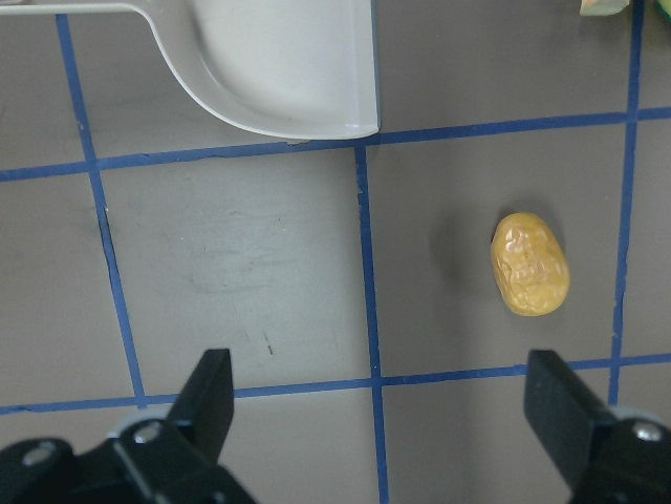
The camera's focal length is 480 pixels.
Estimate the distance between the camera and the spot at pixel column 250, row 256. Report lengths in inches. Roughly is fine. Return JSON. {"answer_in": 17}
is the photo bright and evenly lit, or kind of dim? it's kind of dim, with soft shadows on the surface.
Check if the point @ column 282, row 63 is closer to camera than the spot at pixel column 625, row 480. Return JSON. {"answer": false}
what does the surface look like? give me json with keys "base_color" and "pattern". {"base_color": "grey", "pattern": "grid of lines"}
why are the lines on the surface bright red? they aren't red, the lines are blue.
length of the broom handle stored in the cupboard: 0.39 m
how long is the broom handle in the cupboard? the broom handle is 0.39 m long.
